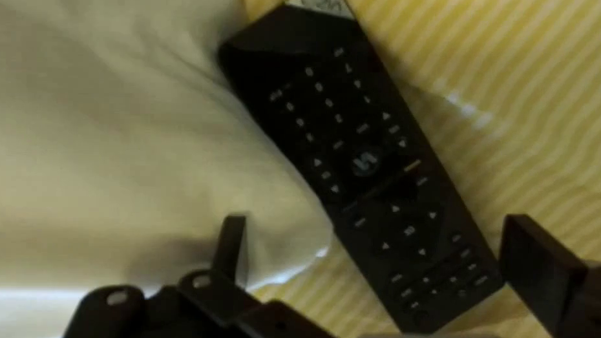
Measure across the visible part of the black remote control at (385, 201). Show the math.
Actual size ≈ 15.6 cm
Opposite edges: (269, 12), (456, 316)
Apparent size = √((456 − 269)² + (316 − 12)²) = 357 px
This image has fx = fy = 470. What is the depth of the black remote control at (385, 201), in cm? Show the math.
Depth = focal length × actual size ÷ apparent size = 470 × 15.6 ÷ 357 = 20.5 cm
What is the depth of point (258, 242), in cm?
16.0
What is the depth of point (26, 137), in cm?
13.0
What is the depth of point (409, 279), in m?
0.21
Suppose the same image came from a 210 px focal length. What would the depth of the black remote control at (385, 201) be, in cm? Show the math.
Depth = focal length × actual size ÷ apparent size = 210 × 15.6 ÷ 357 = 9.2 cm
